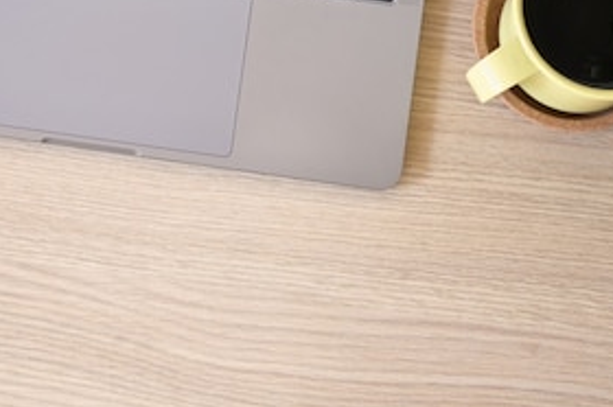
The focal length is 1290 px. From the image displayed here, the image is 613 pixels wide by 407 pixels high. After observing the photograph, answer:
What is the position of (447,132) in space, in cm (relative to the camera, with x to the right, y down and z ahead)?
(9, -5, 84)

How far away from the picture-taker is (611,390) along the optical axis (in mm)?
843

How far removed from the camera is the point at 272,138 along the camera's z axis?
0.81 metres

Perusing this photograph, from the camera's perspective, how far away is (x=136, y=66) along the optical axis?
2.63ft

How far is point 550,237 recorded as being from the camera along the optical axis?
844 millimetres

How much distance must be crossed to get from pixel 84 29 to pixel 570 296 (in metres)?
0.35

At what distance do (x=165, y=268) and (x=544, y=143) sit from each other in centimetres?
26

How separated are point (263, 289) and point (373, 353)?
8 centimetres

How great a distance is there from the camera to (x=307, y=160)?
812 mm

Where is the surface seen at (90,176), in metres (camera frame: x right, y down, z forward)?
(-0.14, -0.02, 0.80)

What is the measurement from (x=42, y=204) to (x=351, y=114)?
0.20 metres

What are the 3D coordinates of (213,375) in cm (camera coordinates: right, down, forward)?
(-6, 11, 80)

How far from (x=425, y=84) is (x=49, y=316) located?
0.93 feet

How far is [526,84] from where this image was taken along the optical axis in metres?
0.82

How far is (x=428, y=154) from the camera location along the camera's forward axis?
0.84 meters

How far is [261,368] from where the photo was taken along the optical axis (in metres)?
0.81

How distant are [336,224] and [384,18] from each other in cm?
13

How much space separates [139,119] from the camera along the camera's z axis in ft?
2.62
